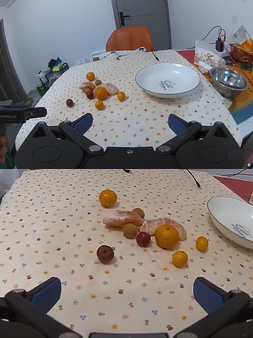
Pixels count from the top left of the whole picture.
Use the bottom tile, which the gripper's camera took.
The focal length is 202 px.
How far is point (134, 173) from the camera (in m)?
0.65
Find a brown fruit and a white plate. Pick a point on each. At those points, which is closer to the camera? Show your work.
Brown fruit: at (105, 254), depth ≈ 28.8 cm
White plate: at (235, 215), depth ≈ 46.4 cm
Depths: 28.8 < 46.4
Closer to the camera: brown fruit
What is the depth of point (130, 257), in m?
0.31
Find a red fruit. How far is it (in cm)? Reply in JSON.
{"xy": [143, 239], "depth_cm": 33.2}
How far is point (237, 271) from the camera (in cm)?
31.2
